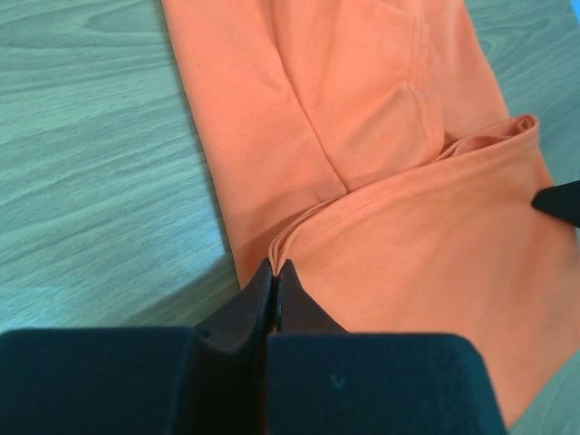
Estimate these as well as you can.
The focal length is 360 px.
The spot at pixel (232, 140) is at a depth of 18.9 cm.
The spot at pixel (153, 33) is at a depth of 18.6 cm.
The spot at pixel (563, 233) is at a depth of 25.0 cm.
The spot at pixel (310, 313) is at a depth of 8.8 cm.
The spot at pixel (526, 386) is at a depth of 23.1 cm.
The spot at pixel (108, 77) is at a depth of 17.2 cm.
